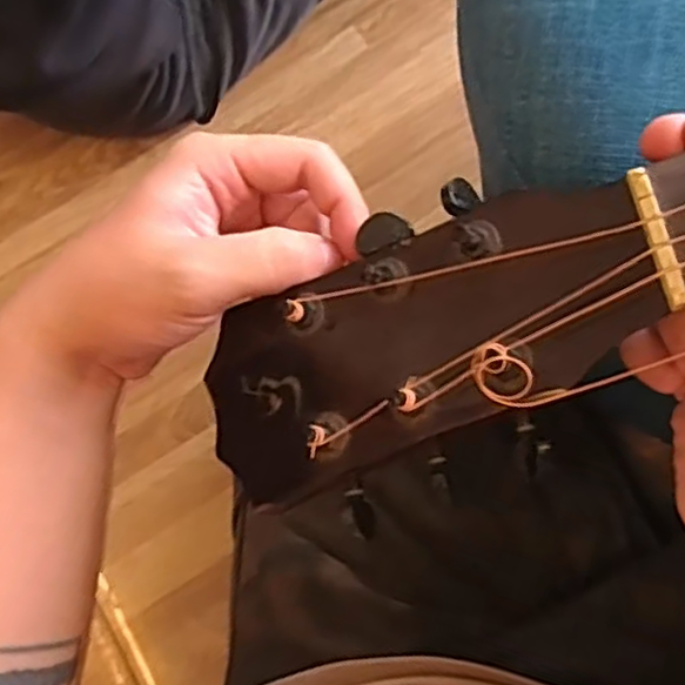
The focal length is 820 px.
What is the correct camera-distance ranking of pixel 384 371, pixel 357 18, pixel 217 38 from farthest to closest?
pixel 357 18 → pixel 217 38 → pixel 384 371

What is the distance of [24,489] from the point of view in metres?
0.33

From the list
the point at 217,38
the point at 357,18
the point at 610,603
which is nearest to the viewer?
the point at 610,603

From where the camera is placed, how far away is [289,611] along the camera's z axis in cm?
49.8

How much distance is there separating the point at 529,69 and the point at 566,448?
0.862 feet

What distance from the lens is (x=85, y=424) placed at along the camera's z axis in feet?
1.12

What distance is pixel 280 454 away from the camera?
0.30 meters

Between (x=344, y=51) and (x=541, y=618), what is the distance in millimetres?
527

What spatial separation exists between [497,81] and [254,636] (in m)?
0.37

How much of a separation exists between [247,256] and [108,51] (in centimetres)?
39.0

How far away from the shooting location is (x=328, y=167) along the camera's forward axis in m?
0.32

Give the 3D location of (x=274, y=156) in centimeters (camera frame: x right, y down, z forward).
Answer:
(-2.4, -7.1, 31.8)

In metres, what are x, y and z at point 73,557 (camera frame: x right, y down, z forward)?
(-0.107, 0.088, 0.354)

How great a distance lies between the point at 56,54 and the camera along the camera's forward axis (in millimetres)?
597

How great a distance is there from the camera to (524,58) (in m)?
0.30

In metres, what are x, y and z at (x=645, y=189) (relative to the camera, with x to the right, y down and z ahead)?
(0.089, -0.045, 0.229)

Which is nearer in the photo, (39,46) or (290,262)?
(290,262)

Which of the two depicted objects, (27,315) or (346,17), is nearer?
(27,315)

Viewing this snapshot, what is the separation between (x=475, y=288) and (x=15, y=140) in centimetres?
67.2

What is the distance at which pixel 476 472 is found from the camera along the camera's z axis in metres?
0.50

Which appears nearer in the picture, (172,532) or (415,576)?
(415,576)

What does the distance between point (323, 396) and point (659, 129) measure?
0.468ft

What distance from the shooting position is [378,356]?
0.920 ft
